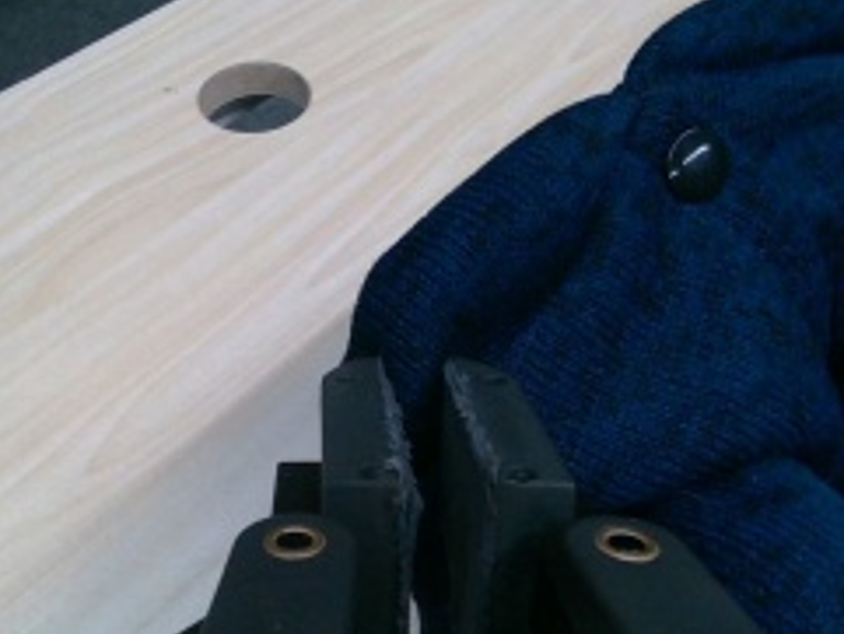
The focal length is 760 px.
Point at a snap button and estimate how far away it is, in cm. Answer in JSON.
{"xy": [698, 152], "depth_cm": 10.4}
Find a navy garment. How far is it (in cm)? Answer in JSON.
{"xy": [758, 338], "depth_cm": 9.7}
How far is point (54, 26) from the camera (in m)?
1.578
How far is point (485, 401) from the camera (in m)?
0.086
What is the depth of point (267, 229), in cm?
29.0
